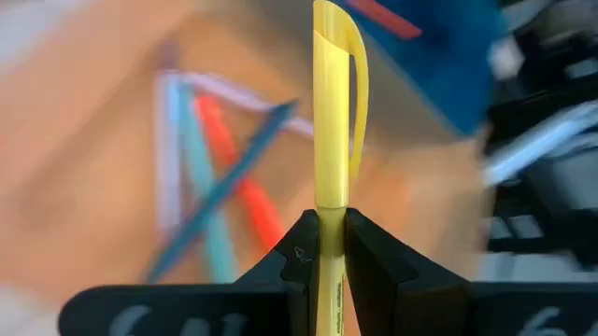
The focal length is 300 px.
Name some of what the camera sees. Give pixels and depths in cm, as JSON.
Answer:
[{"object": "yellow pen", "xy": [332, 112], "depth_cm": 9.2}]

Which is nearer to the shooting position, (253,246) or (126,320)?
(126,320)

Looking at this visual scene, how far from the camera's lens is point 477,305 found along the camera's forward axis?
1.43 inches

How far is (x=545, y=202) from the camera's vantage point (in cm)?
41.2

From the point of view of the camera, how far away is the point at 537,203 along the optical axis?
41.5 centimetres

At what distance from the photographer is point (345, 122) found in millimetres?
94

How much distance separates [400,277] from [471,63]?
0.306 m

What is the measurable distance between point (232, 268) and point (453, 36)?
332mm

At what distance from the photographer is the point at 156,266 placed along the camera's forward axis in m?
0.160

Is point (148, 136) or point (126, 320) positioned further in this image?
point (148, 136)

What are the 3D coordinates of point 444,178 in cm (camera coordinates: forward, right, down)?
(25.3, 12.0, 0.7)

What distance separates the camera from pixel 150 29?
18.5cm

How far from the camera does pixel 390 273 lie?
0.208ft

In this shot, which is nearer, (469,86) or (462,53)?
(469,86)

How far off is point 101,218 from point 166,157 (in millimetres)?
45

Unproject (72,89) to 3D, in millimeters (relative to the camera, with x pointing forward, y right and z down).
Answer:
(157, -120, -43)

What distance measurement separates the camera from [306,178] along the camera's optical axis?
226 mm

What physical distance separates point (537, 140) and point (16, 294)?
17.11 inches
